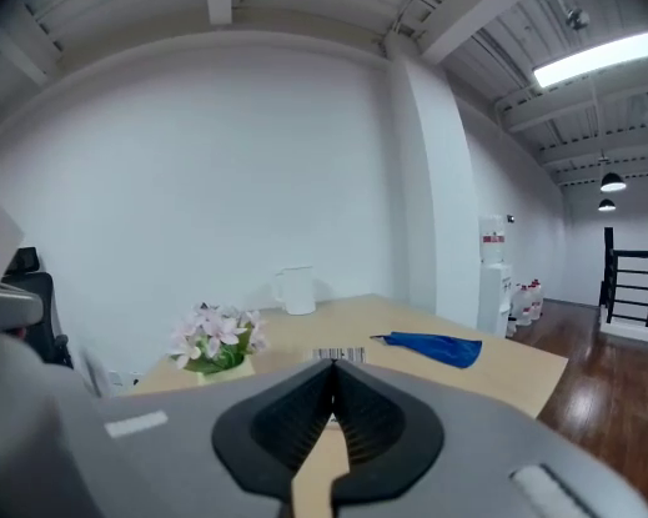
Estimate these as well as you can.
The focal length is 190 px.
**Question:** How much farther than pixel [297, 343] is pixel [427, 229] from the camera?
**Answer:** 49.3cm

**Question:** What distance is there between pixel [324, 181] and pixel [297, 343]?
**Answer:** 88.1cm

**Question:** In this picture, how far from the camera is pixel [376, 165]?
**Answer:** 115.6cm

